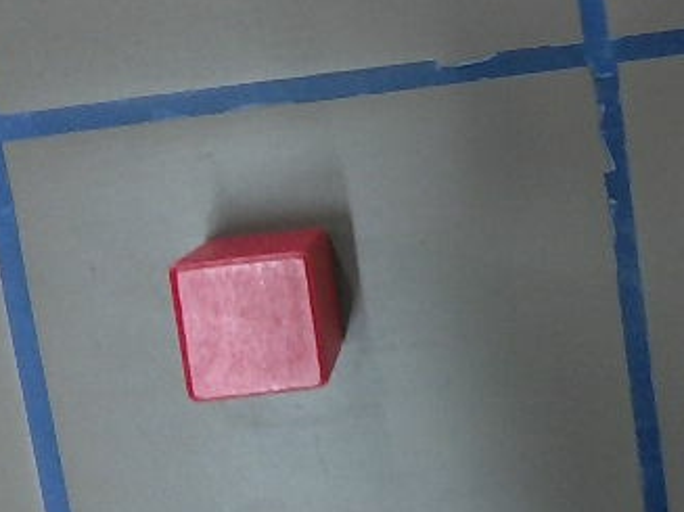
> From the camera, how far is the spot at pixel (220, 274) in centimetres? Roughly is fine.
34 cm
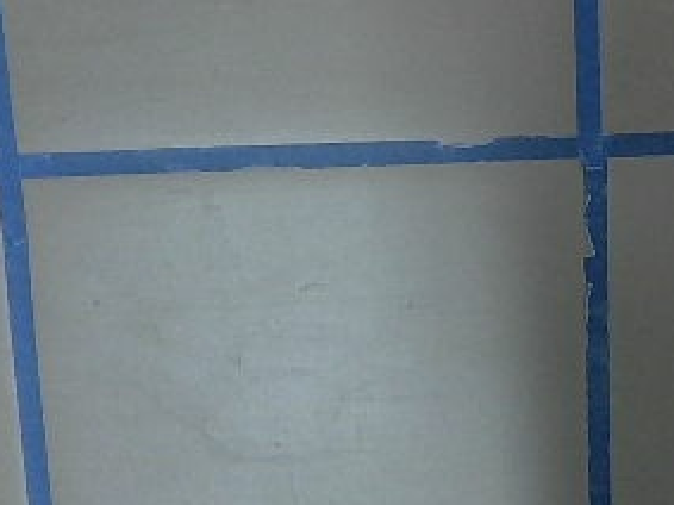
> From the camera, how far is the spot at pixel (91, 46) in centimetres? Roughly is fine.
46 cm
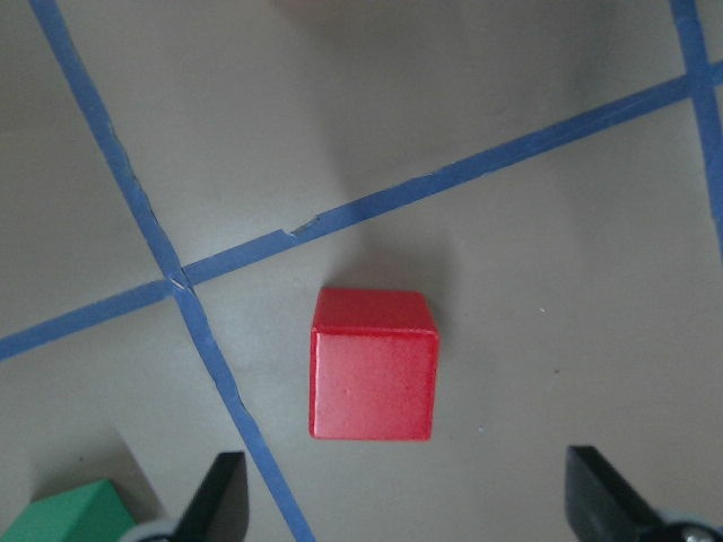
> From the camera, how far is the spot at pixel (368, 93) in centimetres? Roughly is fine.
22 cm
